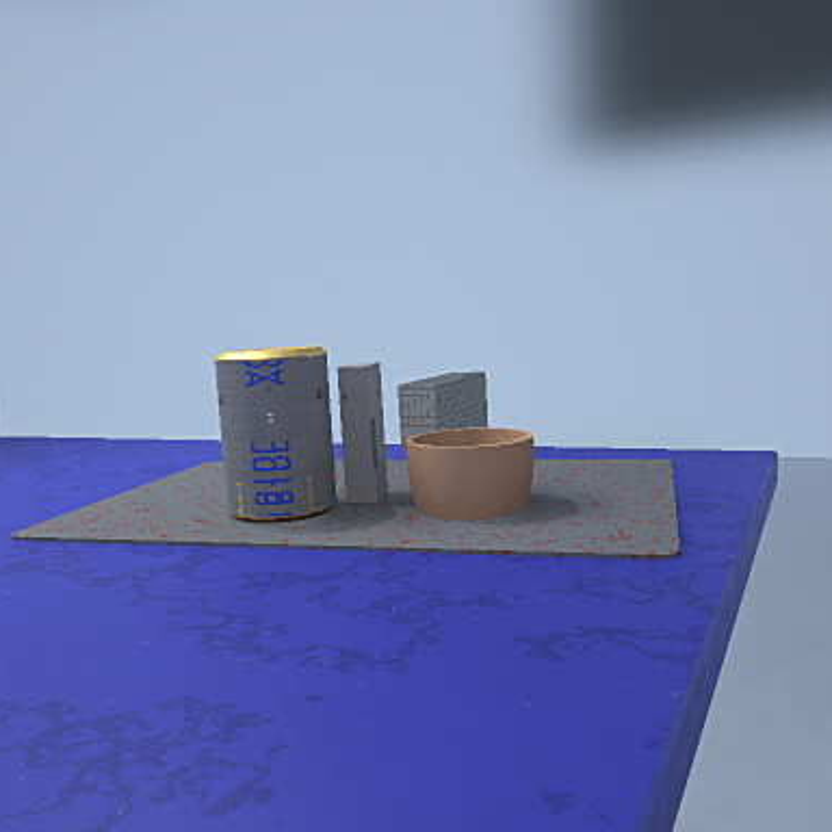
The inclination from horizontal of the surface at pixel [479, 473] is 87 degrees.
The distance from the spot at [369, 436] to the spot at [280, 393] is 0.08 meters.
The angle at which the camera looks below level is 7 degrees.
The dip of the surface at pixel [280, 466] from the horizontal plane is 90 degrees.
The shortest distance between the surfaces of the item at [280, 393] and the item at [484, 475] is 0.05 meters.
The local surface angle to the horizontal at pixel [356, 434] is 90 degrees.
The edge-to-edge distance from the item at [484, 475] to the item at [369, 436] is 0.03 meters.
